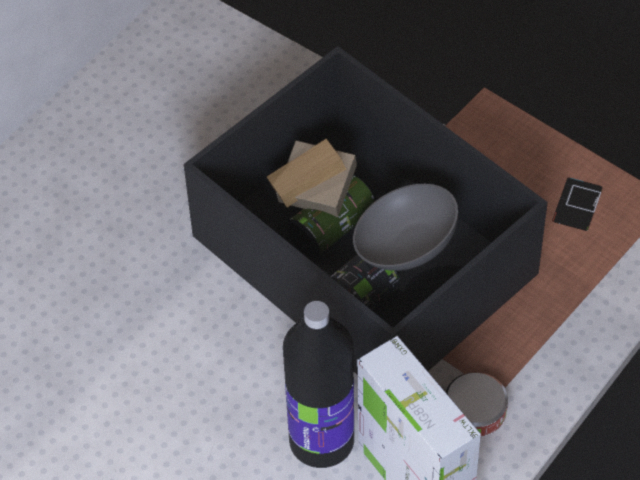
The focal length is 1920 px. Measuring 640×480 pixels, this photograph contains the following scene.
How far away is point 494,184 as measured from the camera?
264.7cm

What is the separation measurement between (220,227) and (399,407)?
46.4 cm

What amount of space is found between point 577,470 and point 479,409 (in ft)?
2.410

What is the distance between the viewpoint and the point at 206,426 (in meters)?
2.591

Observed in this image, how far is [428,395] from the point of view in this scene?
2.354 m

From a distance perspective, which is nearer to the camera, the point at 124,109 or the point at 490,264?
the point at 490,264

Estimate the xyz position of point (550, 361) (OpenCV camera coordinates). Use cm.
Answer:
(31.7, 16.7, 264.0)

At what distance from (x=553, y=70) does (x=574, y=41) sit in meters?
0.088

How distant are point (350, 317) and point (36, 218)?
1.784 feet

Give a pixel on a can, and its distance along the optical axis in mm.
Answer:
[480,400], 2565 mm

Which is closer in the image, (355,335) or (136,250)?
(355,335)

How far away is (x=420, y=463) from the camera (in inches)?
93.53

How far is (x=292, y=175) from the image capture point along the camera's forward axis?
8.867ft

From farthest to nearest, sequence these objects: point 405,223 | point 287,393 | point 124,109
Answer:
point 124,109
point 405,223
point 287,393

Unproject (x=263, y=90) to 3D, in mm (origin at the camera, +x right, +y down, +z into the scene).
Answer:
(-86, -228, 2933)

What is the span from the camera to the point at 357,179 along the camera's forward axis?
2743mm

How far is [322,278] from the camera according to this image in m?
2.523

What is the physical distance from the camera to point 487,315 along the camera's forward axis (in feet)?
8.772

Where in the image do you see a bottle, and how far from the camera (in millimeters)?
(319,388), 2385 millimeters
